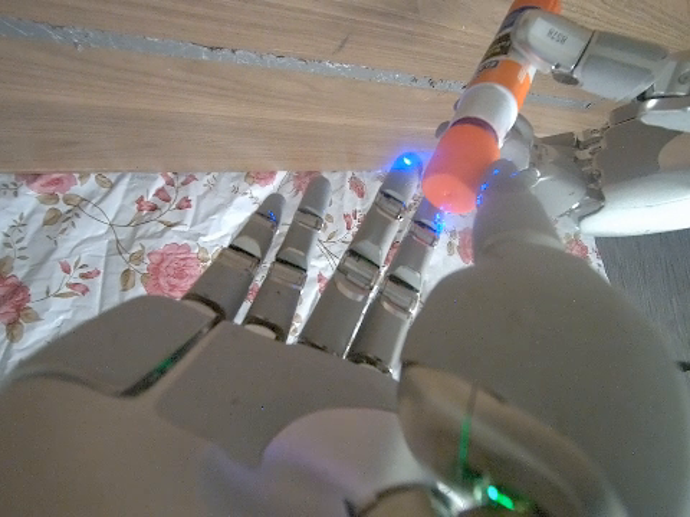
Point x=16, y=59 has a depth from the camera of 0.244 m.
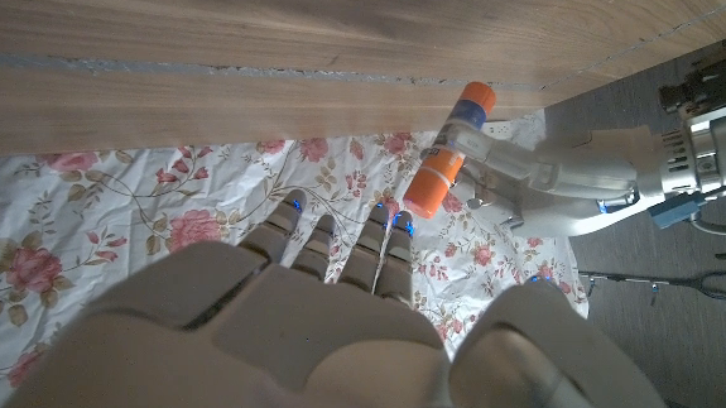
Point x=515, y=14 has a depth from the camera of 0.293 m.
